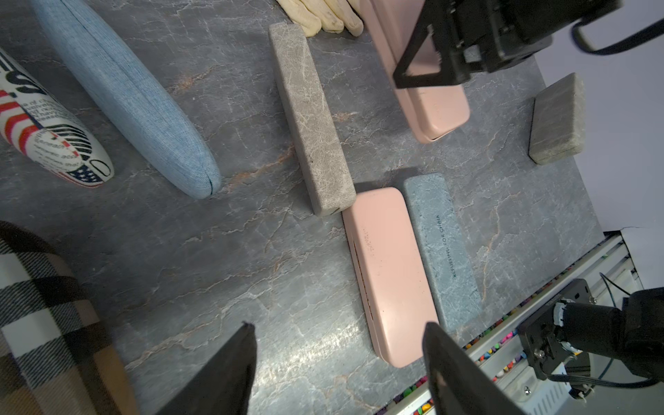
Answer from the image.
sensor-to-point at (x=429, y=228) distance: 262 mm.
the grey case @ (x=313, y=118) depth: 196 mm.
the grey case @ (x=313, y=118) ↔ the thin dark slit @ (x=436, y=136) distance: 125 mm.
the point at (x=427, y=356)-to-point at (x=393, y=371) depth gap: 165 mm.
nearer of the point at (x=519, y=185) and the thin dark slit @ (x=436, y=136): The thin dark slit @ (x=436, y=136).
